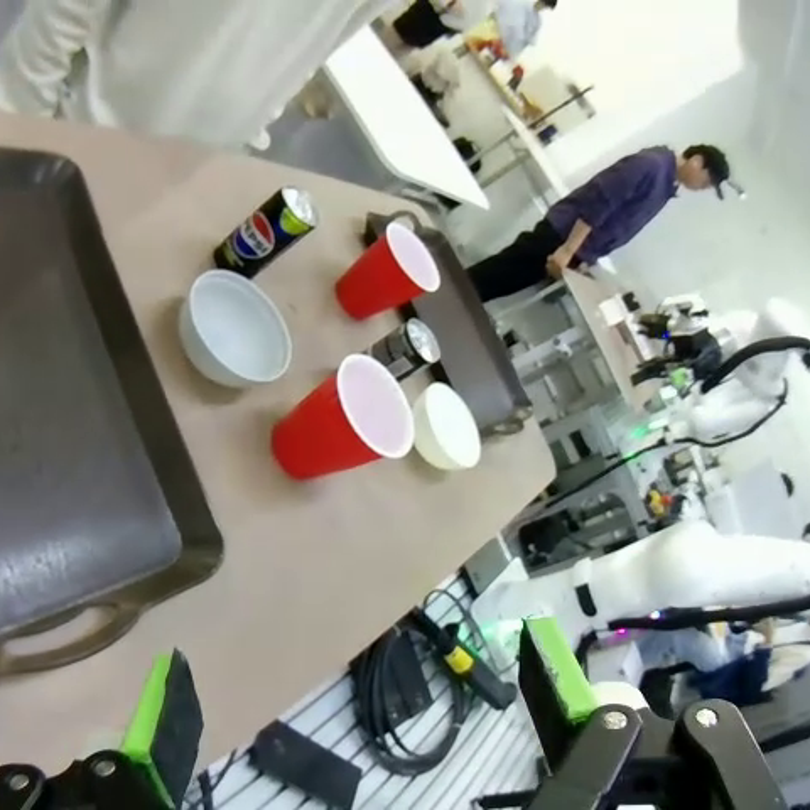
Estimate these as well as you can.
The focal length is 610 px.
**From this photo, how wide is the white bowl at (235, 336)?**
109 mm.

